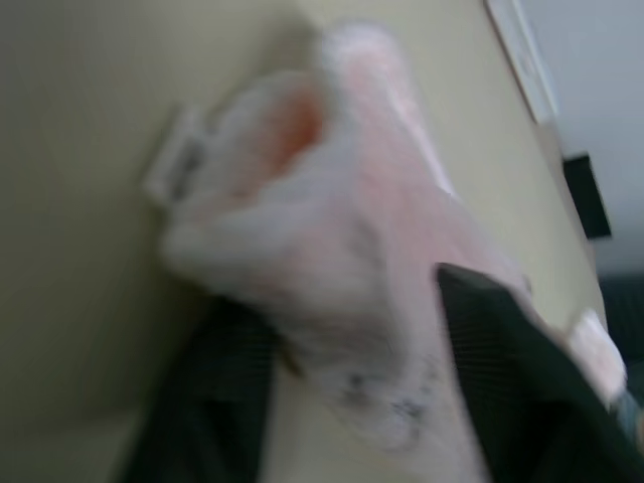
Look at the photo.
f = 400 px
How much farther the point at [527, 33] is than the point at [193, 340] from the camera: 0.363 m.
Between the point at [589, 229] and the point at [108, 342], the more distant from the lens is the point at [589, 229].
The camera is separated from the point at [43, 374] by 0.065 m.
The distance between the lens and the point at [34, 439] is 0.064 m.
